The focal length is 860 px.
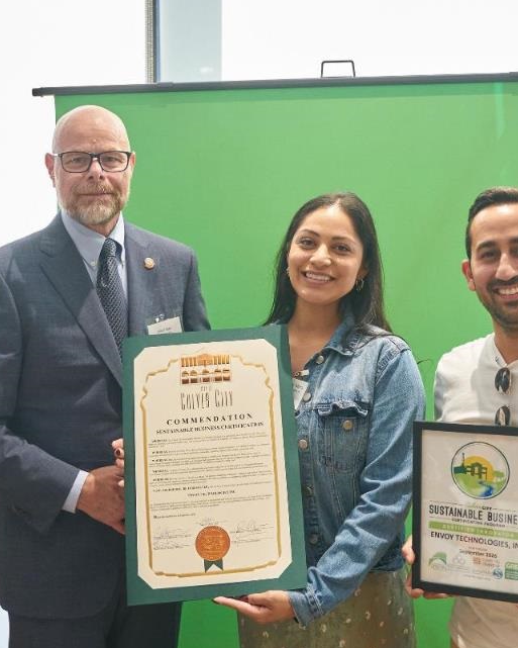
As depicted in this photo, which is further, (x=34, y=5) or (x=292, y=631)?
(x=34, y=5)

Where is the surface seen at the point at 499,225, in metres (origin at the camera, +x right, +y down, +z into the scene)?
(0.50, -0.20, 1.76)

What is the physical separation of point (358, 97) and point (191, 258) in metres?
0.74

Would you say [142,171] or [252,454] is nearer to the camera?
[252,454]

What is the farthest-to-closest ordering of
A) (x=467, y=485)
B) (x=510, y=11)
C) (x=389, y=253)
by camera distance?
(x=510, y=11) > (x=389, y=253) > (x=467, y=485)

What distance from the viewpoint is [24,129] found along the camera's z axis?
3742 mm

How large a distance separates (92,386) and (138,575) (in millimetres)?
456

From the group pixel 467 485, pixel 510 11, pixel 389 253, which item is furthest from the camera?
pixel 510 11

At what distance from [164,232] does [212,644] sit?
1280 millimetres

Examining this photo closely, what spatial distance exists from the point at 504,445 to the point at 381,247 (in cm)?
103

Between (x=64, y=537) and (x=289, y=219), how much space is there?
1.13 meters

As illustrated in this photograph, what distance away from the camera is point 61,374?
201cm

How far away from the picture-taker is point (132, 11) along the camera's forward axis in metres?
3.60

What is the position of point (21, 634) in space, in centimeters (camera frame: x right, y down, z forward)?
(-56, 74, 205)

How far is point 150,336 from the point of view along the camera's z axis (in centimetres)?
184

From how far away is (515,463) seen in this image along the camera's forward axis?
1.64 m

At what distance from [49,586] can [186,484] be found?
1.54ft

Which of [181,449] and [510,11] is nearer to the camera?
[181,449]

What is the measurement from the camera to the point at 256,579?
177 centimetres

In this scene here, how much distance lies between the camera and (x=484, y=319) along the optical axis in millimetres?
2503

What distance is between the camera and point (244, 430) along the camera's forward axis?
1.81 meters

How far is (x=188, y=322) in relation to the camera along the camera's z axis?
2236mm

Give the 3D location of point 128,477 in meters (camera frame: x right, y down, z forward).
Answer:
(-0.28, 0.33, 1.83)
